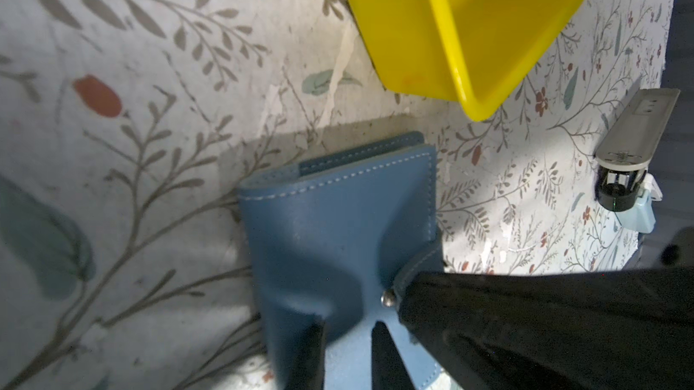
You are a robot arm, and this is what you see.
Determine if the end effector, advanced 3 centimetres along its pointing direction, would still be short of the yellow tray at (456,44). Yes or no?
no
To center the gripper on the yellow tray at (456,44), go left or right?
Pretty sure it's right.
